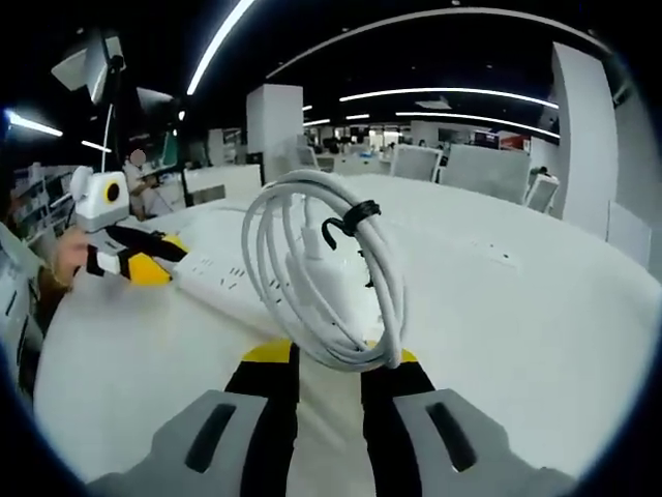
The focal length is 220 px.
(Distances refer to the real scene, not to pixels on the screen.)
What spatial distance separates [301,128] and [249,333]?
5.097 metres

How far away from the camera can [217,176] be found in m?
1.840

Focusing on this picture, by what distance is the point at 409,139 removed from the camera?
456.3 cm

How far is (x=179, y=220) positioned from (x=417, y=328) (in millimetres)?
540

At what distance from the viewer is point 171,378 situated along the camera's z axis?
0.350ft

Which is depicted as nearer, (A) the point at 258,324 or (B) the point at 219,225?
(A) the point at 258,324

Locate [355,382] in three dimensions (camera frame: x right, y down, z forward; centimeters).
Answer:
(1.7, 8.4, 12.0)

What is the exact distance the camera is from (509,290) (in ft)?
0.610

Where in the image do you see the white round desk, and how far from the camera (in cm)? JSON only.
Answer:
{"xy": [497, 311], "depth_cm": 16.2}

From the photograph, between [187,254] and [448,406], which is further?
[187,254]

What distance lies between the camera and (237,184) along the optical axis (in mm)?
1968

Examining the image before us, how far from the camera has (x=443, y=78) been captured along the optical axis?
2.735 m

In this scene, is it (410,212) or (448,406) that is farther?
(410,212)

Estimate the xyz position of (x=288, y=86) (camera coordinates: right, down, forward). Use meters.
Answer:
(-0.902, -3.576, 3.843)

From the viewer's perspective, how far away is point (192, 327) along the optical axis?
15.6cm

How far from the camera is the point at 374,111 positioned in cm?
446.2

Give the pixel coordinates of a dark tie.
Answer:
[352, 220]

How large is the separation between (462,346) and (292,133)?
16.498 ft

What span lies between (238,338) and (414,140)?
18.446 feet
